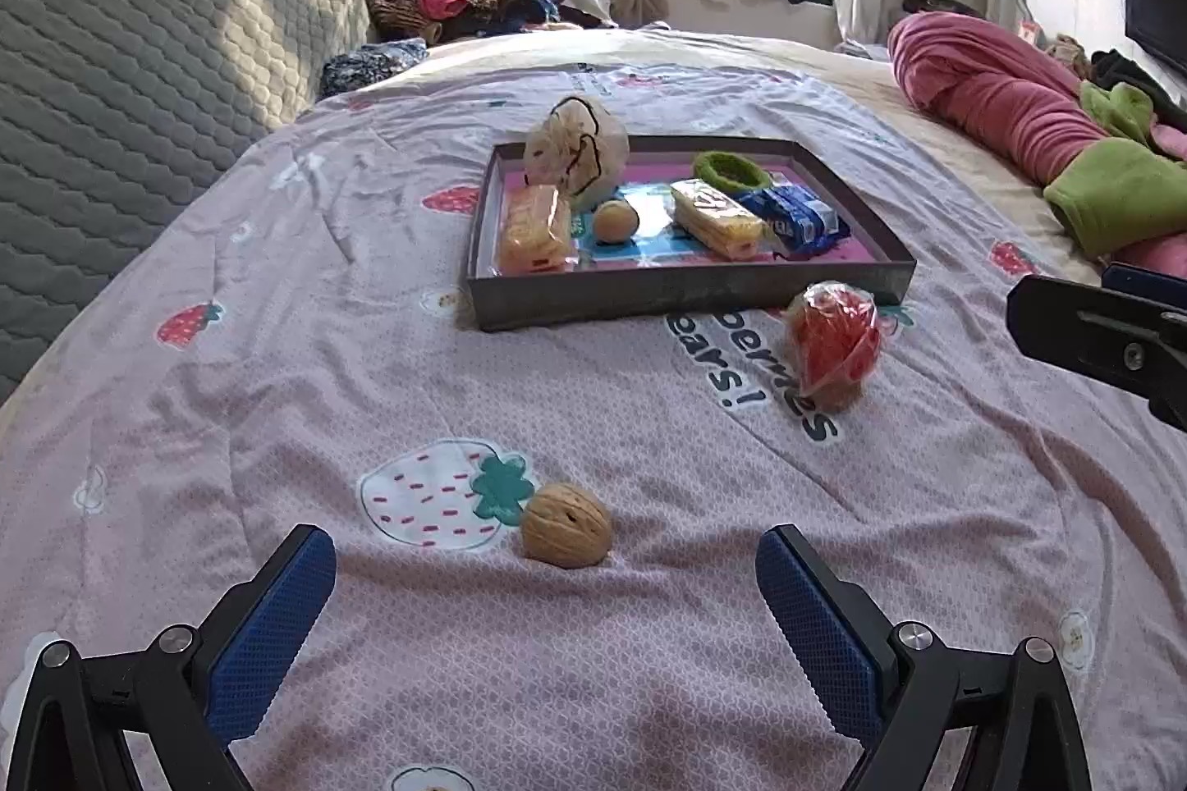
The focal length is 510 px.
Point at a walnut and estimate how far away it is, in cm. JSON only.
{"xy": [565, 525], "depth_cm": 17.8}
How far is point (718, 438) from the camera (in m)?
0.22
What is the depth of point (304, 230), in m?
0.41
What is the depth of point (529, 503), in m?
0.19
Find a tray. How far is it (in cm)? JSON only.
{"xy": [665, 270], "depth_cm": 27.8}
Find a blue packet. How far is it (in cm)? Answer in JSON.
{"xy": [806, 226], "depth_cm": 31.5}
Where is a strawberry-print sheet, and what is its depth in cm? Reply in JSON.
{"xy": [483, 715], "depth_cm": 13.9}
